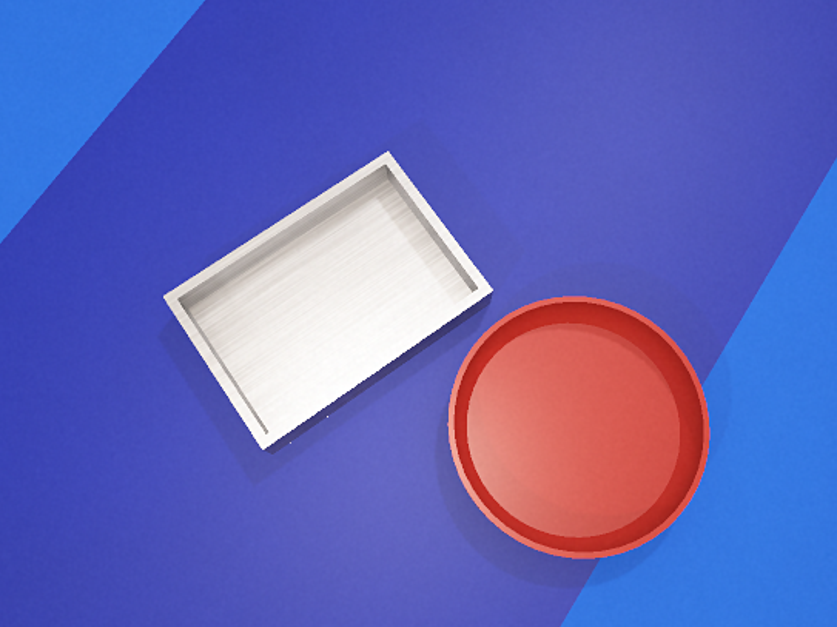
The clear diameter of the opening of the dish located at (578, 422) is 3.2 inches.
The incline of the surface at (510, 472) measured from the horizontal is 0 deg.
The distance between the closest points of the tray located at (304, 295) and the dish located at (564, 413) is 0.4 inches.
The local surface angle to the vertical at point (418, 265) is 90 deg.
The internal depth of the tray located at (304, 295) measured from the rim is 0.6 inches.
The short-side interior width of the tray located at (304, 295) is 2.2 inches.
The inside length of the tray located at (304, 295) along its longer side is 3.3 inches.
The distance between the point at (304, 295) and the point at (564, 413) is 3.9 inches.
